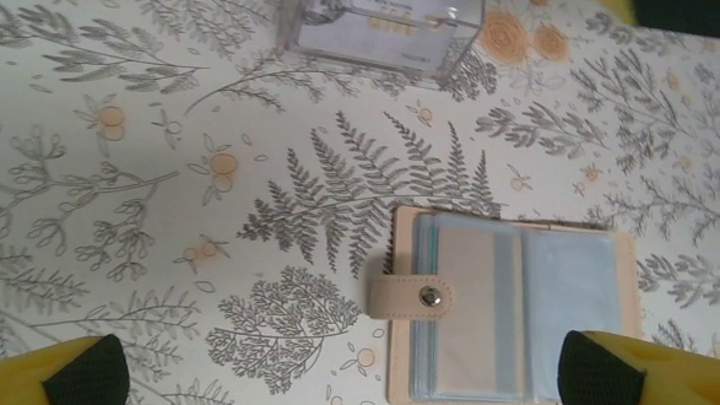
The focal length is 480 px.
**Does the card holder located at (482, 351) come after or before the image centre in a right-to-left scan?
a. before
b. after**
a

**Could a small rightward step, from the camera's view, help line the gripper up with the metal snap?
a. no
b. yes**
b

